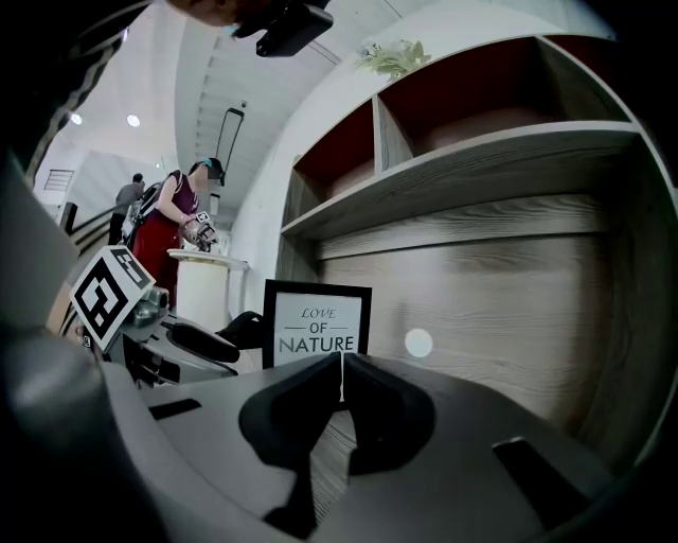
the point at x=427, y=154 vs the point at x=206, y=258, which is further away the point at x=206, y=258
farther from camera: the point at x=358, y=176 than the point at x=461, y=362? yes
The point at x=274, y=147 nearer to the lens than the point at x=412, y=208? no
